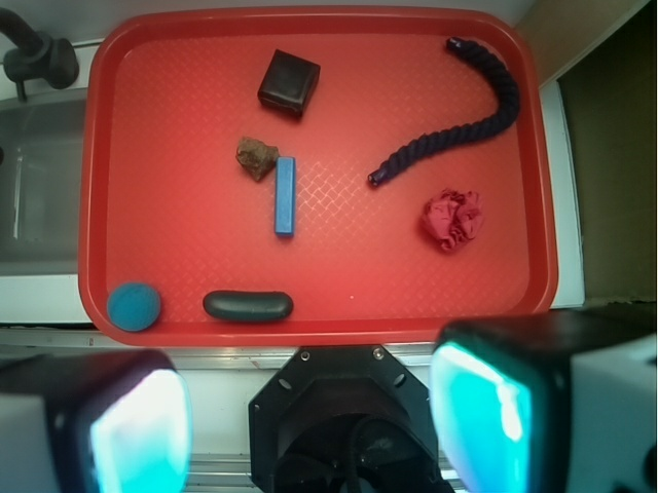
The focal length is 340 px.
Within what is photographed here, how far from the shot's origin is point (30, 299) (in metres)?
0.296

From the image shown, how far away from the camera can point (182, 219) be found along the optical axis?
307mm

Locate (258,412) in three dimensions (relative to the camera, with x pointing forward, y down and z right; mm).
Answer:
(272, 131, -44)

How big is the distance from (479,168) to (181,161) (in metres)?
0.281

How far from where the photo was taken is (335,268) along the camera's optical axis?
30.6 cm

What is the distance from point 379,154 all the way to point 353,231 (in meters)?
0.078

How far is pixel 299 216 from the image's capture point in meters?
0.310

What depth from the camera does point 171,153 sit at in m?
0.313

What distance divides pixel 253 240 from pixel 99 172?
6.13 inches

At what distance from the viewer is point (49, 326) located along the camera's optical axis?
29.6cm

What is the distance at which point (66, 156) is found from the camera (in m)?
0.314

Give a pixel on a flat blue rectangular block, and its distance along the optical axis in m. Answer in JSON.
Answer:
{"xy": [285, 196], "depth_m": 0.284}

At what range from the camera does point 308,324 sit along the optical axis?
0.295 metres

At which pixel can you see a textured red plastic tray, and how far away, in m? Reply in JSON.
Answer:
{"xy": [184, 122], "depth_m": 0.316}

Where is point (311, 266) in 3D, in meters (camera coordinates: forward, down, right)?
(0.305, 0.014, -0.001)

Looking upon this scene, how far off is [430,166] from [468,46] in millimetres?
130
